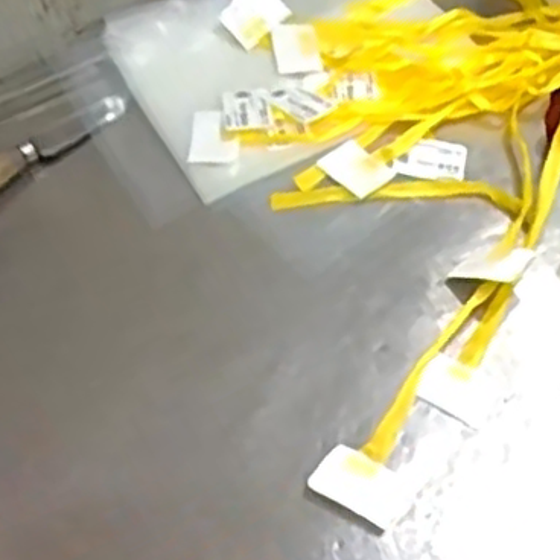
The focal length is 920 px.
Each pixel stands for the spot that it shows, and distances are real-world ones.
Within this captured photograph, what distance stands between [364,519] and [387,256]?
0.222m

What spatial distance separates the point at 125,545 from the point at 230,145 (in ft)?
1.117

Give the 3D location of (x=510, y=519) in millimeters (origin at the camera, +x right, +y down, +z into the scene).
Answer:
(154, 161, 596)

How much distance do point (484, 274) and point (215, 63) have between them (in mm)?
316

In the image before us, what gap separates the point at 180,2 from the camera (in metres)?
0.882

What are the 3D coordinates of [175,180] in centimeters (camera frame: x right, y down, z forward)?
(-8.2, -8.0, 77.1)

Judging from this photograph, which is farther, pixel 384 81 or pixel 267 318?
pixel 384 81

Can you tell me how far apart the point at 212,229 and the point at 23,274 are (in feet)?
0.491

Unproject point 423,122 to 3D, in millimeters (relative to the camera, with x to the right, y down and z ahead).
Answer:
(125, -135, 796)

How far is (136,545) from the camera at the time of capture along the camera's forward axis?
0.608 metres

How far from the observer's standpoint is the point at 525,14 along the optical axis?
873 mm

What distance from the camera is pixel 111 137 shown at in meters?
0.816

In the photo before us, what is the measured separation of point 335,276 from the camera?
719mm

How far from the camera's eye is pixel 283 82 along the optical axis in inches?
32.68

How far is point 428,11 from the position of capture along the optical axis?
90.8cm

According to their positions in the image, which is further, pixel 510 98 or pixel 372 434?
pixel 510 98

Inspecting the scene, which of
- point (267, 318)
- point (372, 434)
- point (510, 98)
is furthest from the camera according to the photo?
point (510, 98)

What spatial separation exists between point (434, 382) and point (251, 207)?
0.217m

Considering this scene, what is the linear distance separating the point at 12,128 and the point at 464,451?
0.486 m

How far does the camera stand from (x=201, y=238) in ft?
2.439

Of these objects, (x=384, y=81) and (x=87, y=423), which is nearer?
(x=87, y=423)

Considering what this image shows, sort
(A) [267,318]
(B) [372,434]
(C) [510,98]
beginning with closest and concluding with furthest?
(B) [372,434] → (A) [267,318] → (C) [510,98]

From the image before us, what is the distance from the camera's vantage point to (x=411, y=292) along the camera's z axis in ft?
2.317
